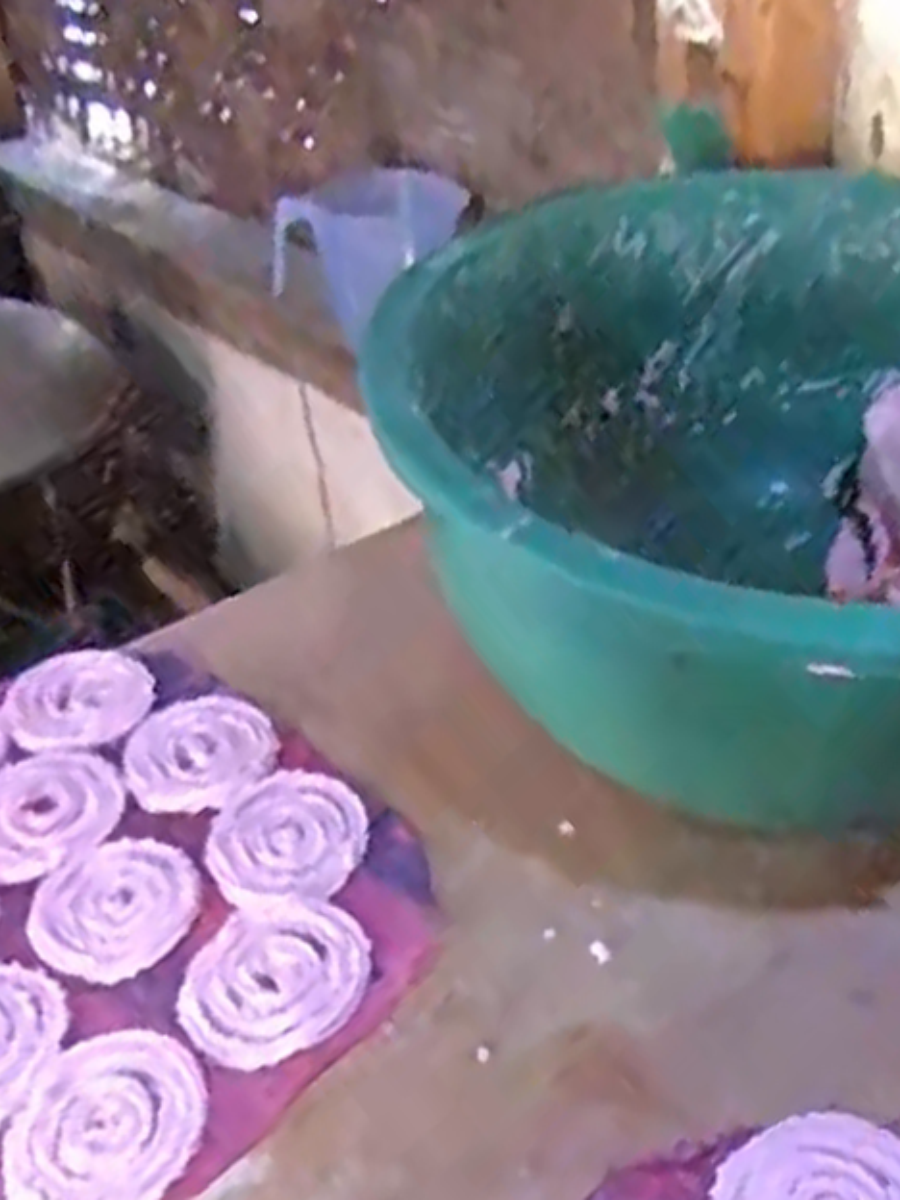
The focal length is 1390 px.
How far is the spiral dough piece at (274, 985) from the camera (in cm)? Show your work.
Edges: (180, 989), (367, 989)
True span ≈ 7.9 cm
Span in the image = 367 − 180 = 187 px
Distance from the camera = focal length × true span / span in the image = 1390 × 7.9 / 187 = 58.7 cm
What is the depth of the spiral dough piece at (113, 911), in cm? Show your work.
Edges: (29, 912), (199, 912)
True span ≈ 7.6 cm
Span in the image = 199 − 29 = 170 px
Distance from the camera = focal length × true span / span in the image = 1390 × 7.6 / 170 = 62.1 cm
